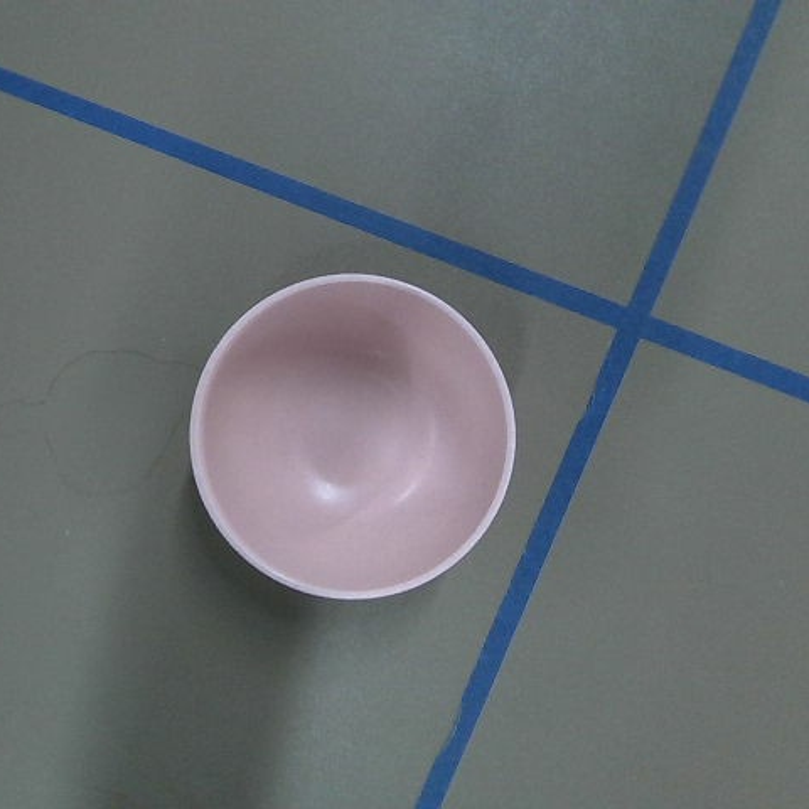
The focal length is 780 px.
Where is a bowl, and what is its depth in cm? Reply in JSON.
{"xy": [354, 433], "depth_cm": 34.4}
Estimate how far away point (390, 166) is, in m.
0.35
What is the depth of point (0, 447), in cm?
36.3
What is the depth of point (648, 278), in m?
0.34
